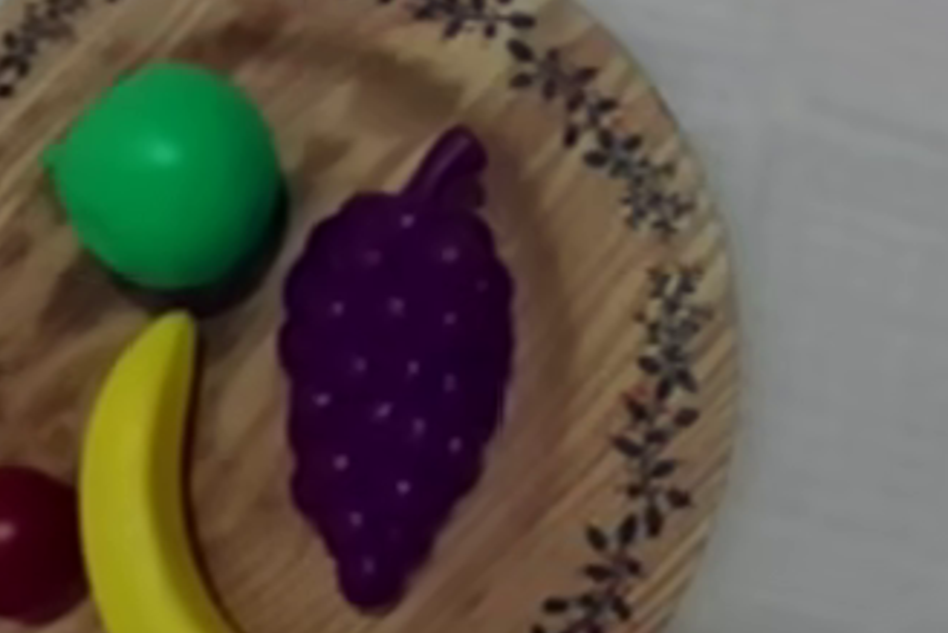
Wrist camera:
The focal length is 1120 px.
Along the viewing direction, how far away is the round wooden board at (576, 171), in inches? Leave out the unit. 13.2
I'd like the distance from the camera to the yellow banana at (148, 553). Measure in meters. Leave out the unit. 0.333
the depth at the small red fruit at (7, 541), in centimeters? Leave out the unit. 33.9
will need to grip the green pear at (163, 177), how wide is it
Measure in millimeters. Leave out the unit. 69
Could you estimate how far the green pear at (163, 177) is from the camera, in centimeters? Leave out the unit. 31.0
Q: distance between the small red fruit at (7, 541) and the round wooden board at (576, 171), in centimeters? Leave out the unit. 21.2
